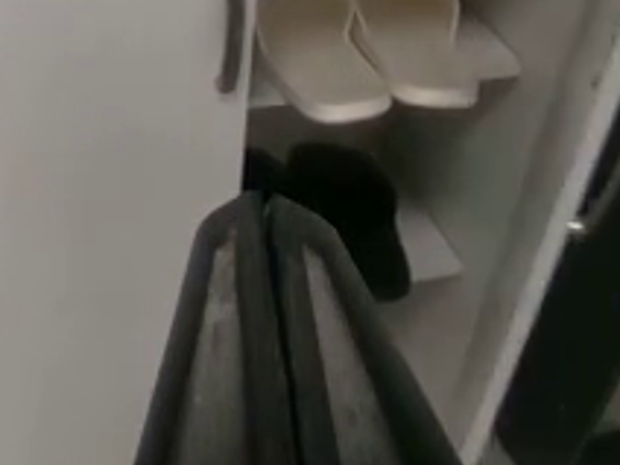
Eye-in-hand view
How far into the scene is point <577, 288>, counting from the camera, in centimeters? 108.2 cm.
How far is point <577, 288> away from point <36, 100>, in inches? They're about 27.4 in apart.
